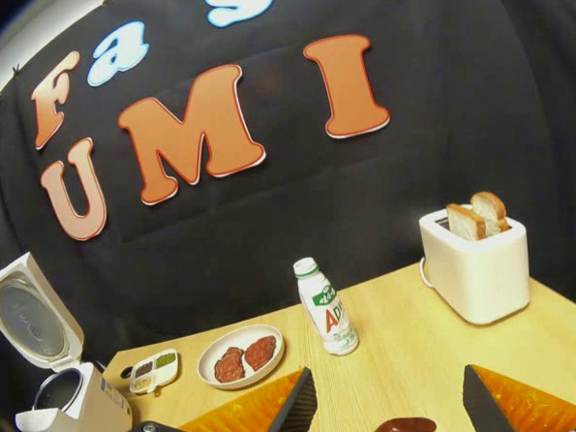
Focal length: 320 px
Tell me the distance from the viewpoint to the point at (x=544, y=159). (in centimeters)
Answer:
68 centimeters
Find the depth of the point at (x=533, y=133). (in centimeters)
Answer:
67 centimeters
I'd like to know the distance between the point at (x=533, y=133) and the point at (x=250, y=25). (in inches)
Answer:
34 inches
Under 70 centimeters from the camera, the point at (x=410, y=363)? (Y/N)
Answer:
Y
